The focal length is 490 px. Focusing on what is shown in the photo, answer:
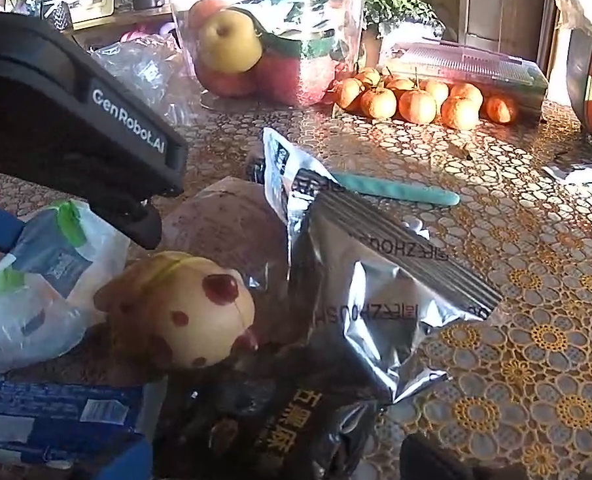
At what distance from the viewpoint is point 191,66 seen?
19.85 inches

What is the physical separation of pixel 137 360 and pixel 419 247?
133 mm

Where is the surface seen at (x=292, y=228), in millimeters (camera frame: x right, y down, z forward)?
(-2, -5, 197)

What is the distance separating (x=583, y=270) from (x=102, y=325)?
0.900 ft

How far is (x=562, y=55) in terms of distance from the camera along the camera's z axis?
3.910 ft

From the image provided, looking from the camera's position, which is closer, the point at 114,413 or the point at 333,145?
the point at 114,413

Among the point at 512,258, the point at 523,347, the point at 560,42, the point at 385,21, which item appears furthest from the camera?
the point at 385,21

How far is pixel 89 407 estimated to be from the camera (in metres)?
0.171

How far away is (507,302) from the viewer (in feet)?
0.780

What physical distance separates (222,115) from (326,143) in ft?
0.422

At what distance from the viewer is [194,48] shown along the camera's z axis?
0.510 meters

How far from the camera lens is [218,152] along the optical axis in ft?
1.329

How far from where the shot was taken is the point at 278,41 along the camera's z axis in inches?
17.99

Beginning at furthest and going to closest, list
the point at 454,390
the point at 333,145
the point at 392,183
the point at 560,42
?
the point at 560,42 > the point at 333,145 > the point at 392,183 > the point at 454,390

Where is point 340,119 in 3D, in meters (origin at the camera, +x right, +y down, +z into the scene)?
(0.043, -0.119, 0.466)

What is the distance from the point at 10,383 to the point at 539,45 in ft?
4.892

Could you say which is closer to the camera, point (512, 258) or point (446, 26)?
point (512, 258)

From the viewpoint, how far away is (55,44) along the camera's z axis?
0.309ft

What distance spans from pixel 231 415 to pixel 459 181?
26.8 cm

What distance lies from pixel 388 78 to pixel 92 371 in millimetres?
423

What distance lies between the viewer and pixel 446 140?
1.387ft

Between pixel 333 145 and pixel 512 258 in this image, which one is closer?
pixel 512 258

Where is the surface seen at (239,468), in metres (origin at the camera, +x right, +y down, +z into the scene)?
(-0.017, 0.070, 0.138)
